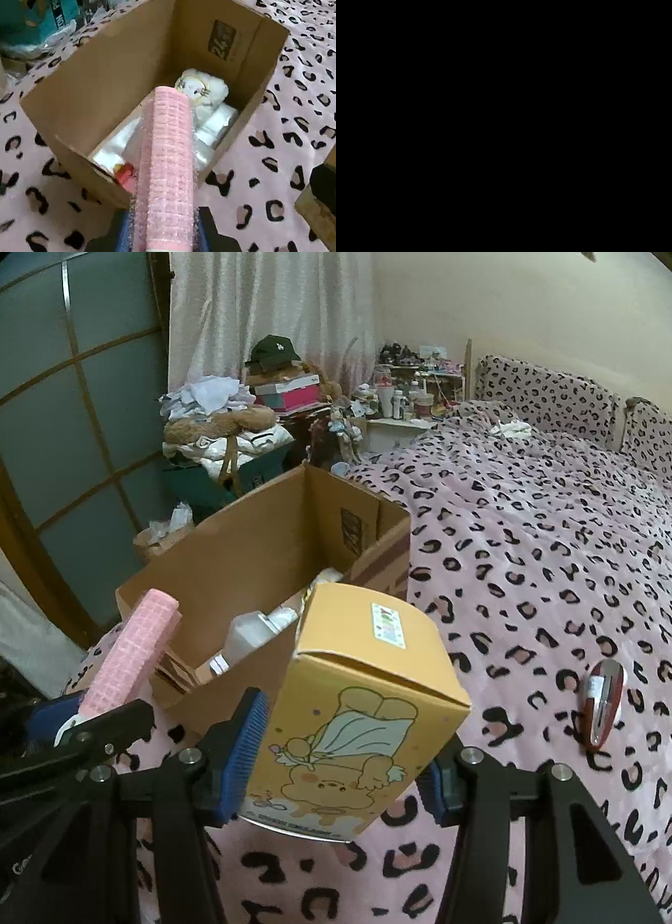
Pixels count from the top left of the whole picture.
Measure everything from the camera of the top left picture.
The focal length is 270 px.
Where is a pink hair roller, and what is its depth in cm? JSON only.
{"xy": [167, 173], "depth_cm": 11.2}
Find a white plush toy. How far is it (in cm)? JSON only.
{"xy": [202, 85], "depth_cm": 32.4}
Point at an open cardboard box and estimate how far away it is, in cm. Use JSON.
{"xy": [100, 81], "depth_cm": 27.1}
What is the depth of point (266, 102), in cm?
39.6
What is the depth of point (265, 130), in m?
0.371
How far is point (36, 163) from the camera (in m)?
0.339
